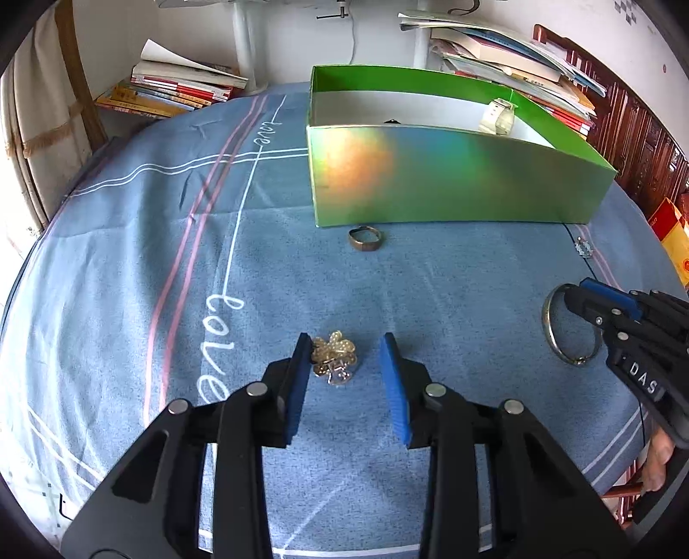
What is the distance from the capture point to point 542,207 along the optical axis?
0.167m

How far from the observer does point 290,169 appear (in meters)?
0.222

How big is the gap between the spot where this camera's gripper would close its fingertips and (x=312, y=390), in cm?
2.9

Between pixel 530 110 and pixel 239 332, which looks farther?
pixel 530 110

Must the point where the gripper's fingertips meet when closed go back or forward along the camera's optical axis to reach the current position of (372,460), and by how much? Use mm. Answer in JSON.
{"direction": "back", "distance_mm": 34}

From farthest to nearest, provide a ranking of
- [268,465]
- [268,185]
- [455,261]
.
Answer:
[268,185], [455,261], [268,465]

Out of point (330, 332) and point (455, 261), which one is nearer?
point (330, 332)

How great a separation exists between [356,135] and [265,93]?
16.65 inches

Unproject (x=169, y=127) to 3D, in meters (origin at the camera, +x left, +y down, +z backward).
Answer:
(0.294, -0.245, -0.324)

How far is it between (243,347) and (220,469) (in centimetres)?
8.9

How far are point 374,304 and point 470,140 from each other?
4.28 inches

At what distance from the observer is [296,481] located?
0.089m

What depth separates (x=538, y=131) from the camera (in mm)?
228

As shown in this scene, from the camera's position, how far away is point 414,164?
0.137m

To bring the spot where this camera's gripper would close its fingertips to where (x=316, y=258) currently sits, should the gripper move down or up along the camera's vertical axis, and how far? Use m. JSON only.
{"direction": "up", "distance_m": 0.044}

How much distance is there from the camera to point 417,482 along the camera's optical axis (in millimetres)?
88

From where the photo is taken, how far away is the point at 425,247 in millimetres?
167

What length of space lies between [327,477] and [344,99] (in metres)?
0.345

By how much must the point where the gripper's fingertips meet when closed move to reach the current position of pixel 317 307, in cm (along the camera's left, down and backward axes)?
(1.4, -1.6, -1.3)

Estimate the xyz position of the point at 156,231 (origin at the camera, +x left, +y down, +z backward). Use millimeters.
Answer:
(157, -35, -179)

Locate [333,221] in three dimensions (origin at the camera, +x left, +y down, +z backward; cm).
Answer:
(0.7, -3.4, -17.0)

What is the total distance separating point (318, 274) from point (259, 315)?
42 millimetres

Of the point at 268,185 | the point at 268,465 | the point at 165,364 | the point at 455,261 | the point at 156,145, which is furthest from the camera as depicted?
the point at 156,145

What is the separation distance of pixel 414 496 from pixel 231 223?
8.03 inches

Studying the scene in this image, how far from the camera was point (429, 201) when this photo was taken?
0.162 m

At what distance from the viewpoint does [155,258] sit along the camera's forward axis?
163 mm

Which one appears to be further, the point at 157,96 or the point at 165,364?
the point at 157,96
